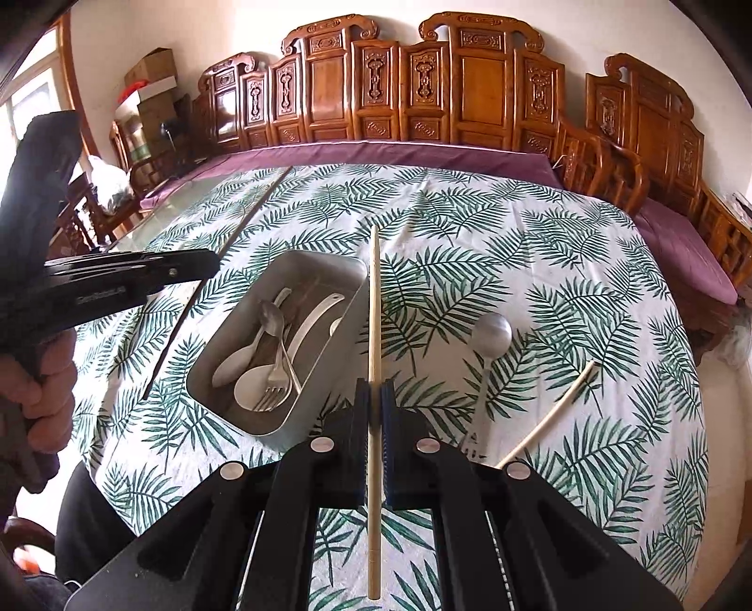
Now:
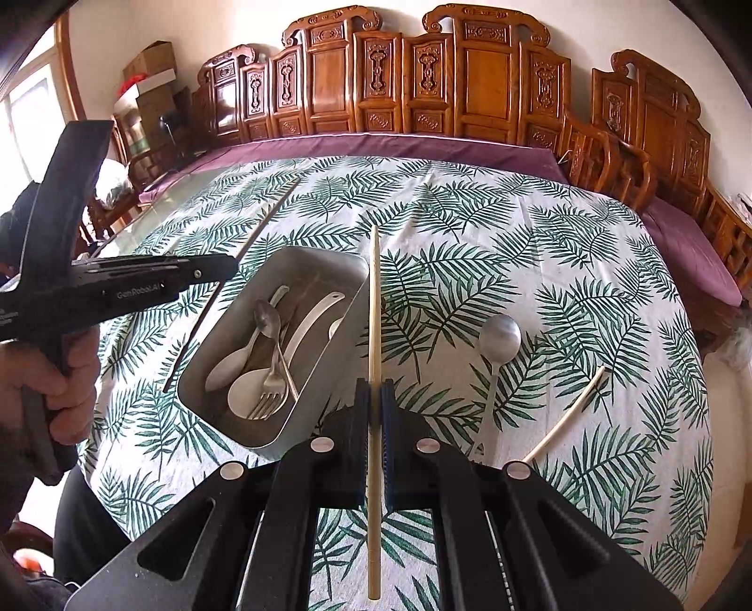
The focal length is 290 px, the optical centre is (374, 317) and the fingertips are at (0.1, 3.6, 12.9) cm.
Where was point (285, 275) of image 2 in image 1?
[287, 278]
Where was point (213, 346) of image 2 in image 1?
[218, 345]
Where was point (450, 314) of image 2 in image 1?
[444, 313]
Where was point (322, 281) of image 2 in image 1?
[322, 284]
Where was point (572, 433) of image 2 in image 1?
[562, 424]
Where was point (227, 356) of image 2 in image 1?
[232, 354]
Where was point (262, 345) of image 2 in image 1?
[266, 343]
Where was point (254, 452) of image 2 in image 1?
[259, 441]
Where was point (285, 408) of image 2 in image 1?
[288, 400]
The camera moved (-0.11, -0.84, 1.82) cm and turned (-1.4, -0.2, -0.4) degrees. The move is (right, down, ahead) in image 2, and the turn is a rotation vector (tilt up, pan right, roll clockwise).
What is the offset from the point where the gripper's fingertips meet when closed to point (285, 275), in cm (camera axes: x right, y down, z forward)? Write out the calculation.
In image 1: (287, 278)
Lens distortion: small
With the camera's turn undone = (287, 278) rotated by (1.4, 0.2, 0.4) degrees = (288, 270)
Shift in y = 270 - 275 = -5 px, too small to triangulate
Depth by eye: about 33.1 cm
Right of the camera: about -10.6 cm
Down from the camera: about -5.0 cm
From the fingertips = (right, down, depth) - fingertips = (-10.6, -5.0, 33.1) - (0.1, 3.6, 12.9) = (-10.7, -8.6, 20.2) cm
Is that point where the fingertips would close? no
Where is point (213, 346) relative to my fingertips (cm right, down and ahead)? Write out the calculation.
In image 1: (218, 345)
Lens distortion: too large to triangulate
Depth by eye: about 25.0 cm
Right of the camera: about -15.7 cm
Down from the camera: about 2.8 cm
From the fingertips = (right, down, depth) - fingertips = (-15.7, 2.8, 25.0) - (0.1, 3.6, 12.9) = (-15.8, -0.8, 12.1) cm
Is that point where the fingertips would close? no
